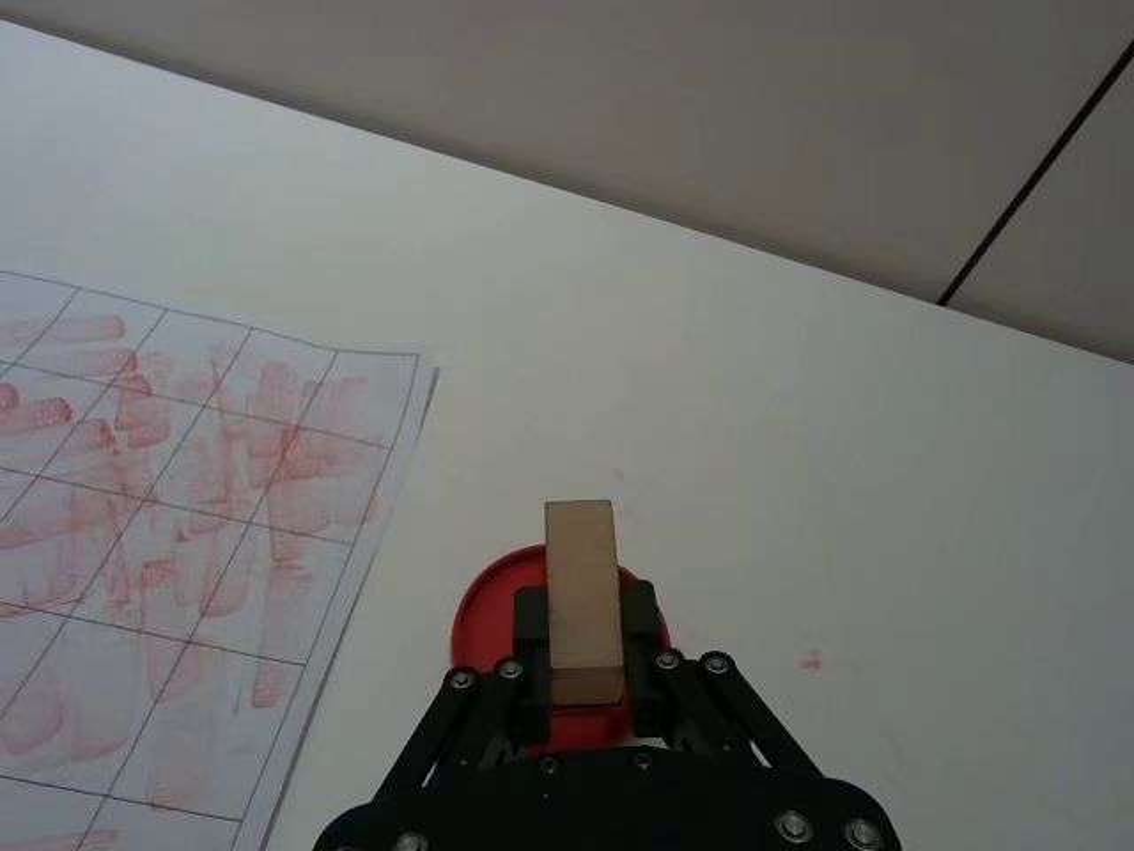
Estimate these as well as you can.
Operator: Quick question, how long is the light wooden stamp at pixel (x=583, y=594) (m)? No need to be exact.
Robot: The overall length of the light wooden stamp at pixel (x=583, y=594) works out to 0.05 m.
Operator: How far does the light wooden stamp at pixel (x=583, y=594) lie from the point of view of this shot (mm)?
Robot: The light wooden stamp at pixel (x=583, y=594) is at a depth of 168 mm.
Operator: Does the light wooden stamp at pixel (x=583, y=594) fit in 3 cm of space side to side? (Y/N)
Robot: Y
